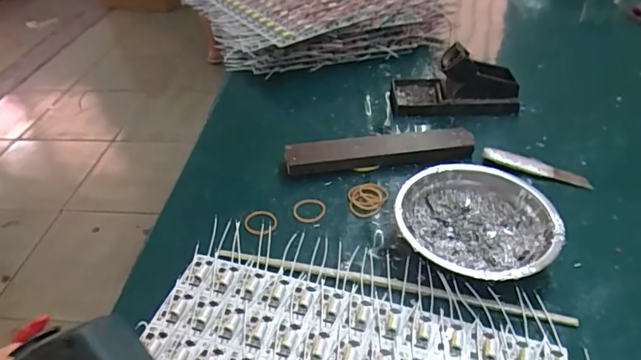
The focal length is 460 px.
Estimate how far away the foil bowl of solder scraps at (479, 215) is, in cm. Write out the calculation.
Edge pixels: (397, 193), (562, 247)
Actual span ≈ 14.4 cm
Span in pixels = √((562 − 397)² + (247 − 193)²) = 174 px
Distance from the camera = focal length × actual span ÷ span in pixels = 460 × 14.4 ÷ 174 = 38.1 cm
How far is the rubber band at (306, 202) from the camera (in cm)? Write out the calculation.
Edge pixels: (292, 211), (325, 211)
Actual span ≈ 3.2 cm
Span in pixels = 325 − 292 = 33 px
Distance from the camera = focal length × actual span ÷ span in pixels = 460 × 3.2 ÷ 33 = 44.6 cm
